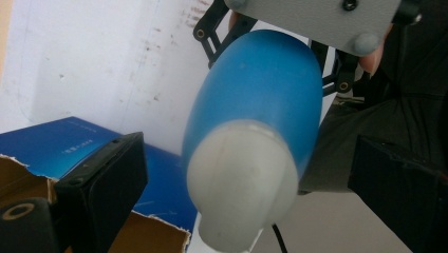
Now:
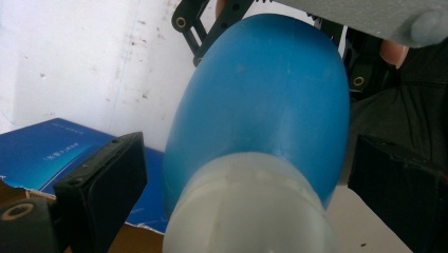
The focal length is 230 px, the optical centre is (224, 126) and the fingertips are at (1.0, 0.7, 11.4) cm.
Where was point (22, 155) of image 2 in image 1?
[42, 148]
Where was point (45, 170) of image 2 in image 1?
[64, 162]
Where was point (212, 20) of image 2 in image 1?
[226, 33]
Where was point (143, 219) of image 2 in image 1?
[153, 211]
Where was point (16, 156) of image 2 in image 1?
[37, 148]
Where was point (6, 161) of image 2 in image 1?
[27, 153]
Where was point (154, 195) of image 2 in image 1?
[163, 190]
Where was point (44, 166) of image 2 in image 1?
[63, 158]
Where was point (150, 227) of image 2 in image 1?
[160, 218]
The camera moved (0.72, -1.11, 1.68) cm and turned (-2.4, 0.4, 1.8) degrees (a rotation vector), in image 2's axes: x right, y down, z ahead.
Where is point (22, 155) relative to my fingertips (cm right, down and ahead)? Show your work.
Match in image 1: (42, 148)
Lens distortion: small
Without the rotation = (42, 148) rotated by (2.4, -0.4, -1.8) degrees = (41, 144)
Disparity in x = 41 − 22 = 19 px
Pixels from centre = 41 − 224 = -183 px
Depth = (focal length × move right − pixels from centre × move ahead) ÷ disparity = (230 × 0.72 − (-183) × 1.68) ÷ 19 = (165.6 − (-307.44)) ÷ 19 = 473.04 ÷ 19 = 24.9 cm
Right of the camera ≈ -22.1 cm
Down from the camera ≈ 3.2 cm
Offset = (right, down, depth) − fingertips = (-22.1, 3.2, 24.9) − (1.0, 0.7, 11.4) = (-23.1, 2.5, 13.5) cm
Between the fingers? no
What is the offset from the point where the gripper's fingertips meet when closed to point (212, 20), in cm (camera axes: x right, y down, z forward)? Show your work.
Match in image 1: (226, 33)
Lens distortion: small
Without the rotation = (226, 33) rotated by (2.4, -0.4, -1.8) degrees = (221, 22)
Disparity in x = 221 − 212 = 9 px, too small to triangulate
Depth by eye ≈ 31.5 cm
Right of the camera ≈ -1.6 cm
Down from the camera ≈ -14.7 cm
Offset = (right, down, depth) − fingertips = (-1.6, -14.7, 31.5) − (1.0, 0.7, 11.4) = (-2.6, -15.4, 20.1) cm
Between the fingers? no
